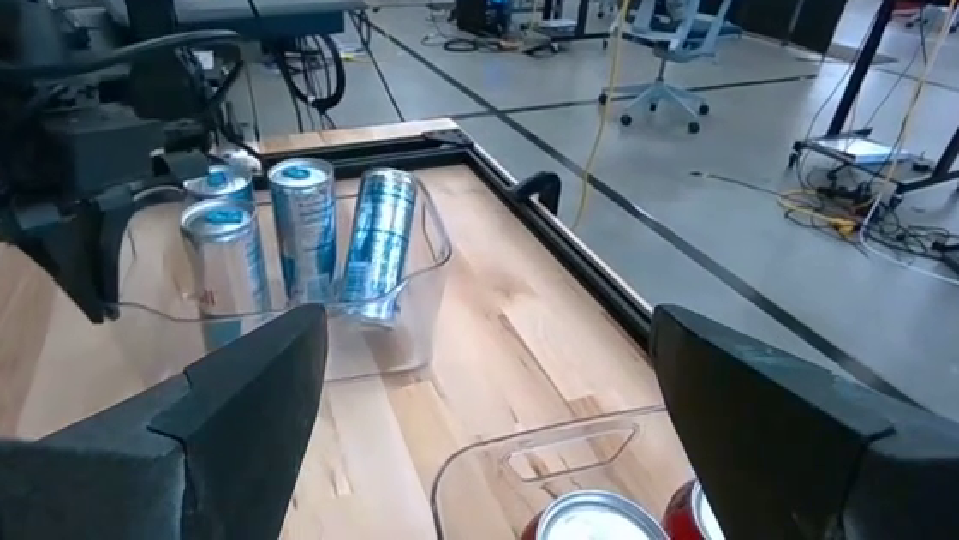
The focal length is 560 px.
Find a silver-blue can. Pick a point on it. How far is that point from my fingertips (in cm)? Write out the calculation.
Where the fingertips would meet: pixel (490, 329), depth ≈ 10.9 cm
Silver-blue can: pixel (220, 230), depth ≈ 37.3 cm
Ahead = object depth − fingertip depth = 37.3 − 10.9 = 26.4 cm
Right of the fingertips ≈ -15.5 cm
Down from the fingertips ≈ -2.1 cm
Distance = √(ahead² + right² + down²) = √(26.4² + (-15.5)² + (-2.1)²) = 30.7 cm
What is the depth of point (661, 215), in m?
2.53
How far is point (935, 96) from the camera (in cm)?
371.7
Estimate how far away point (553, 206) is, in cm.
72.1
